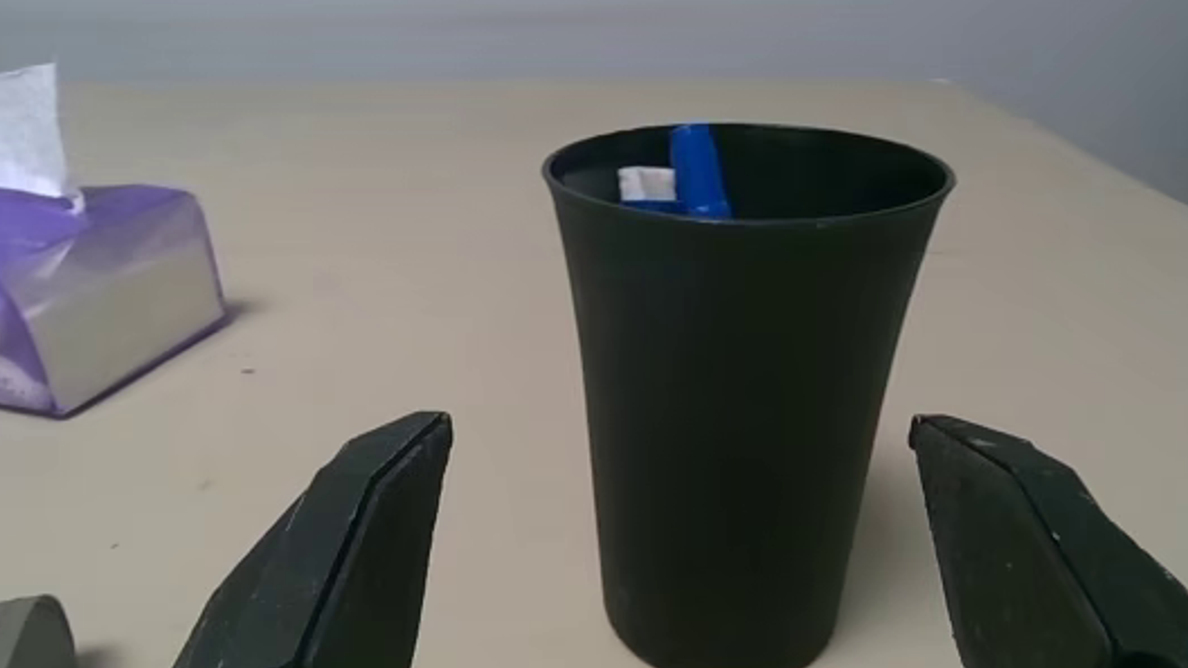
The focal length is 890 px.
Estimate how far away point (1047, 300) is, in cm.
42.1
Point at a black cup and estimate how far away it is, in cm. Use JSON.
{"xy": [739, 336], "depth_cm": 16.5}
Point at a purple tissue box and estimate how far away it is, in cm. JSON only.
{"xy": [28, 302], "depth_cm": 31.0}
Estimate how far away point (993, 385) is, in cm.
34.1
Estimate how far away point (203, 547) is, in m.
0.256
